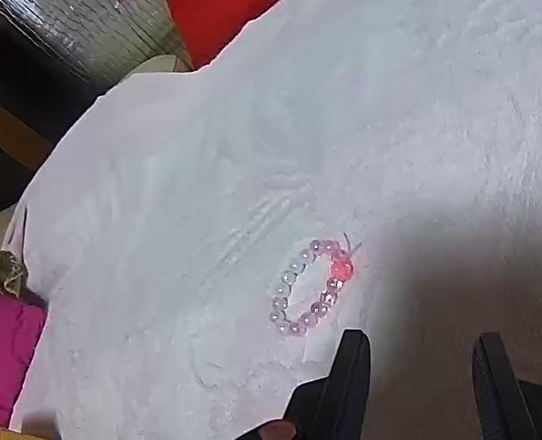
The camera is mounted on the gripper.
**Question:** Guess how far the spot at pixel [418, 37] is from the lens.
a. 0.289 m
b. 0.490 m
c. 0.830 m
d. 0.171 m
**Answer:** a

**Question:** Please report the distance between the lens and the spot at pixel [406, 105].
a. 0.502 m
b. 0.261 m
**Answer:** b

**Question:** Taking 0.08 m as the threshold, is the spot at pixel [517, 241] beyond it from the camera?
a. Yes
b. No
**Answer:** a

